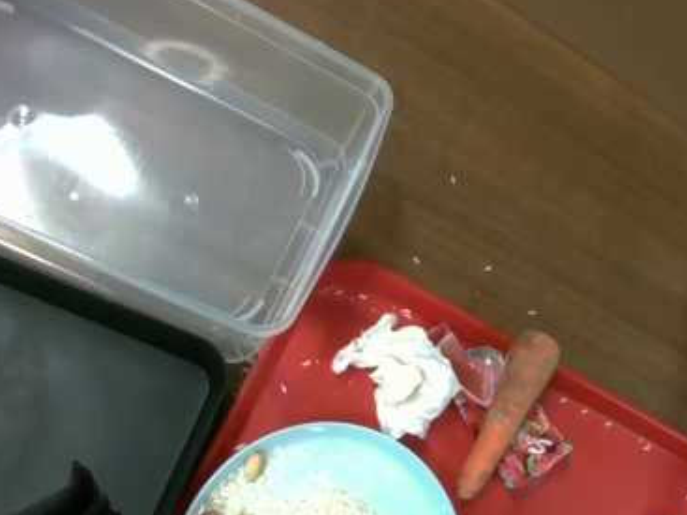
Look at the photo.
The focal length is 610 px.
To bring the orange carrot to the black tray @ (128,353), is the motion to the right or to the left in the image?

left

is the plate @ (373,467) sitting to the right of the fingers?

No

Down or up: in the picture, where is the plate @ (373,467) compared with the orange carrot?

down

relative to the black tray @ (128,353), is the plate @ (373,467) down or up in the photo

down

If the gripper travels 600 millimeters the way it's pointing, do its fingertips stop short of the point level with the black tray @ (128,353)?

No

